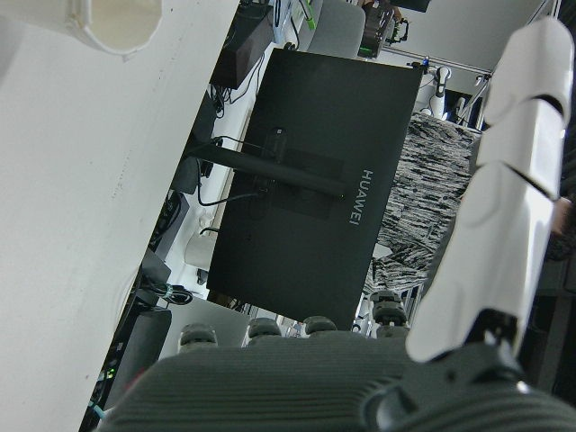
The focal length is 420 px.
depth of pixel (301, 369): 98 mm.
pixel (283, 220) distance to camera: 834 mm.
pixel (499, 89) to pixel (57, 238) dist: 449 mm.
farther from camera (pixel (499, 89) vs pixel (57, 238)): Pixel (57, 238).
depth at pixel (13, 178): 361 mm.
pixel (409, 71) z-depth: 798 mm.
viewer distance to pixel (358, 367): 94 mm.
